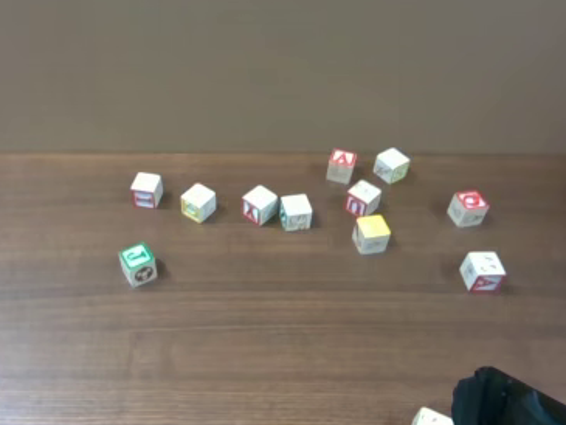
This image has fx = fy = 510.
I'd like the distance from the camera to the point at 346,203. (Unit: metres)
0.635
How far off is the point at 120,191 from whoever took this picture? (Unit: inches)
24.5
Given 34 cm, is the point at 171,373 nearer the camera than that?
No
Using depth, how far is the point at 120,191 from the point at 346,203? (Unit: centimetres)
28.5
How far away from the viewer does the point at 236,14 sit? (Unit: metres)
0.557
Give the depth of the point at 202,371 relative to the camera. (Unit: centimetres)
46.2
